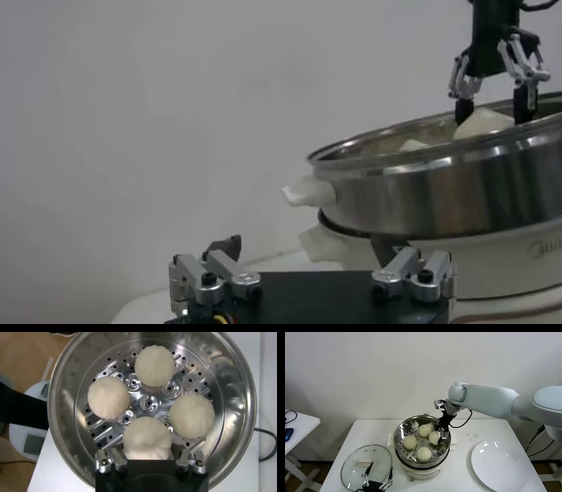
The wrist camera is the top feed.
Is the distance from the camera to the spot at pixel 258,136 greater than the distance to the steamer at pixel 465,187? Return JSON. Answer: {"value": true}
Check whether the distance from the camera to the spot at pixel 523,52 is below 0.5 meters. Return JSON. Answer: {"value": true}
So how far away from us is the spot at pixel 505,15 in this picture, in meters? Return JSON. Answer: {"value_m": 0.367}
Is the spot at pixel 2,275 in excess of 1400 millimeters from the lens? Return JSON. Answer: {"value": false}
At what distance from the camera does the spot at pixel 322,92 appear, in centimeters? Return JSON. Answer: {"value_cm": 66.6}
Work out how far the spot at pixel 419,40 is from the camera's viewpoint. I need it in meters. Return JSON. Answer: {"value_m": 0.672}
